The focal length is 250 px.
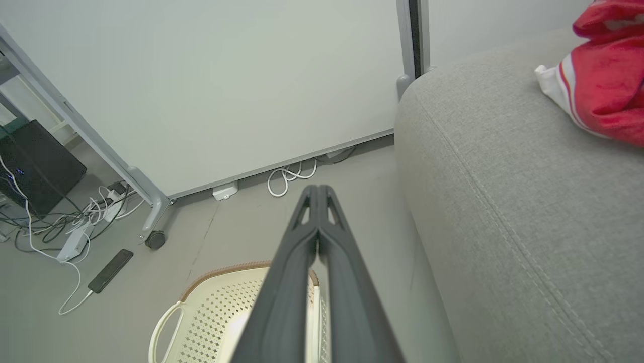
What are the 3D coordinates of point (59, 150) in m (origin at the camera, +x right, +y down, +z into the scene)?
(-1.855, -0.205, 1.663)

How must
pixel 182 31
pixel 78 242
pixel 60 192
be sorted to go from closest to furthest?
1. pixel 182 31
2. pixel 78 242
3. pixel 60 192

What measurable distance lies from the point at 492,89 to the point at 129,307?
1.000 m

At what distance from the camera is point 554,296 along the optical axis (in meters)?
0.154

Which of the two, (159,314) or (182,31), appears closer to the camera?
(182,31)

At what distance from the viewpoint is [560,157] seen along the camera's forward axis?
20.0 centimetres

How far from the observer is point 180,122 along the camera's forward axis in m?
0.747

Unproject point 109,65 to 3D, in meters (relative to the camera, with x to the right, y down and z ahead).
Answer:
(-0.561, -0.306, 0.631)

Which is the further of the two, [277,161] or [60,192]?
[60,192]

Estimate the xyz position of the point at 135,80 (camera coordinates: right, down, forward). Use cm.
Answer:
(-50.8, -27.3, 66.2)

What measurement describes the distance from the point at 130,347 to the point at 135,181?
0.535m

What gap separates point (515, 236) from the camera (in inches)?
7.41

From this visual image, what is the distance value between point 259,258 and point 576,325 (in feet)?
2.112

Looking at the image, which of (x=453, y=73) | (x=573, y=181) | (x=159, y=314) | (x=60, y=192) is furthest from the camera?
(x=60, y=192)

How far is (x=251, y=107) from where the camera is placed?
28.65 inches

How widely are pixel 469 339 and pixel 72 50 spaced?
1004 mm

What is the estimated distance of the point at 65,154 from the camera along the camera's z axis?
67.44 inches

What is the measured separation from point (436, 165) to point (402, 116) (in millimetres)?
165

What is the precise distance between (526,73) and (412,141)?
161mm

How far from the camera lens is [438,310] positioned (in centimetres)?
45.4

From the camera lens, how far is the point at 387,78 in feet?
2.272

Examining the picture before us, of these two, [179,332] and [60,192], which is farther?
[60,192]

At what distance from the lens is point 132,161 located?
83.0cm
